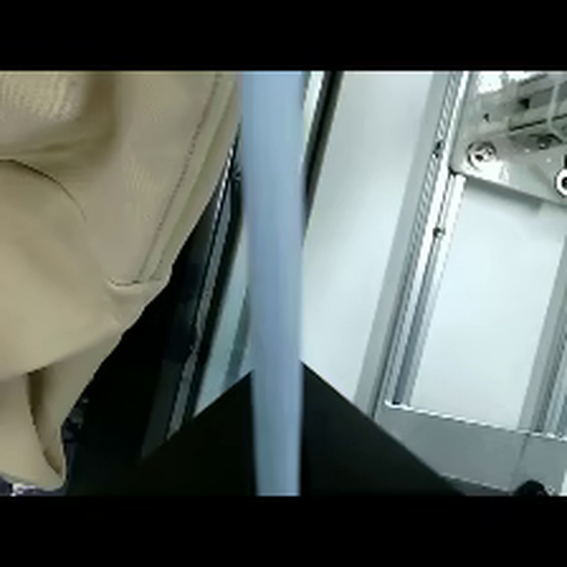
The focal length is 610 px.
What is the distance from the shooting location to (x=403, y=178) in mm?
399

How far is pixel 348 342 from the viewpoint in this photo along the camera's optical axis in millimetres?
402

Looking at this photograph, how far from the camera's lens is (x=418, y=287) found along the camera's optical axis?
0.401m

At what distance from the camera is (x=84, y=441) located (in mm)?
370

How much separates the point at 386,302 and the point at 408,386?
0.193 feet

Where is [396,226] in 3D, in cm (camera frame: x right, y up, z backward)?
(8.7, 4.4, -40.1)

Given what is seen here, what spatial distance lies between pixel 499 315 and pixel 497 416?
0.236 feet

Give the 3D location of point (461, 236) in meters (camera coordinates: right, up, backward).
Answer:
(0.133, 0.038, -0.409)

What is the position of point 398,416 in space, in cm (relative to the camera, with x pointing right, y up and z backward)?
(8.9, -8.2, -40.5)

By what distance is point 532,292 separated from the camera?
16.77 inches

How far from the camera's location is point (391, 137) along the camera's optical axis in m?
0.394

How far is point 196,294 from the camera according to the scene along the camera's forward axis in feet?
1.236

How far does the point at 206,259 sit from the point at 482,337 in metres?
0.199

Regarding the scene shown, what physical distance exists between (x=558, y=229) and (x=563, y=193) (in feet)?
0.102

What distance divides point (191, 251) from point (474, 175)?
187 mm

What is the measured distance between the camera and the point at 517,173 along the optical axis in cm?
39.4

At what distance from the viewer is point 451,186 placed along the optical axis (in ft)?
1.296

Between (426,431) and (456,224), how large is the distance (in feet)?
0.463
